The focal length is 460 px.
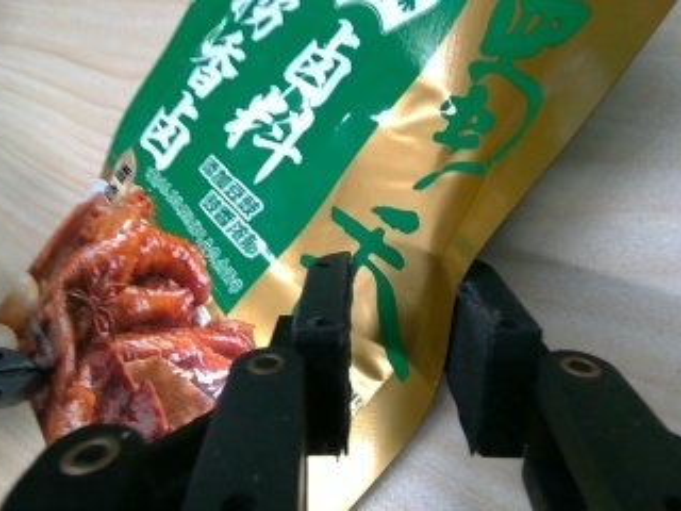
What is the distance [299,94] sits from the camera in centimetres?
13.2

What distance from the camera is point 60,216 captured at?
0.644ft

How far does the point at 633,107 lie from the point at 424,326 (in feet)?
0.210

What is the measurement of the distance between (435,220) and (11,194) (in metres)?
0.212

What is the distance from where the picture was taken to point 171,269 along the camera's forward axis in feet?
0.462

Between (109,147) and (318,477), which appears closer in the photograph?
(318,477)

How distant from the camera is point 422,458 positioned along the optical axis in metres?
0.103

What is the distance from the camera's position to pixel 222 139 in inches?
5.58

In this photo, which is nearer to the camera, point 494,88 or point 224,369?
point 494,88

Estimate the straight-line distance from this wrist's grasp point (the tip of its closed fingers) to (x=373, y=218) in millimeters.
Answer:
16

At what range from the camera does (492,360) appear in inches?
2.61

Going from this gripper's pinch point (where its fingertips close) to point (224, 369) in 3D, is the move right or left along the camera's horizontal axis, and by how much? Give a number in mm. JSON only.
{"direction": "left", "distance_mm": 42}

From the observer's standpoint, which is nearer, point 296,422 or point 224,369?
point 296,422

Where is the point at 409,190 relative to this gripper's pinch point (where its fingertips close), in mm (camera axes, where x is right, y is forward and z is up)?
(5, -2, 22)

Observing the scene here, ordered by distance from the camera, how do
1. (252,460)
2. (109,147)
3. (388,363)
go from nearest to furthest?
(252,460), (388,363), (109,147)

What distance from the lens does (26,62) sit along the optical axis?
0.240 m

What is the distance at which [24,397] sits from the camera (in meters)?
0.163

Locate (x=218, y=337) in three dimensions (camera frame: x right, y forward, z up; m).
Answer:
(-0.033, 0.128, -0.022)

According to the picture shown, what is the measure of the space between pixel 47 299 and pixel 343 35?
5.47 inches

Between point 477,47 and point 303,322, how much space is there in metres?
0.076

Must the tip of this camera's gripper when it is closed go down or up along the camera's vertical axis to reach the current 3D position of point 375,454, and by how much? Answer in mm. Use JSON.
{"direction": "down", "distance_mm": 39}

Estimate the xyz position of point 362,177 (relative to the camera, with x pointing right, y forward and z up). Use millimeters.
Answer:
(6, 118, 20)

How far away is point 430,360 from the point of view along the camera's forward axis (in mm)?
99

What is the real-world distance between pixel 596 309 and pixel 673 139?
0.037 meters

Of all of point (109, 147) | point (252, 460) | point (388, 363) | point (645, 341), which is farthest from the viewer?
point (109, 147)

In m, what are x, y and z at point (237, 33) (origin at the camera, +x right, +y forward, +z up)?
(-0.033, 0.149, 0.071)

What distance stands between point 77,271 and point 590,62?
0.540 ft
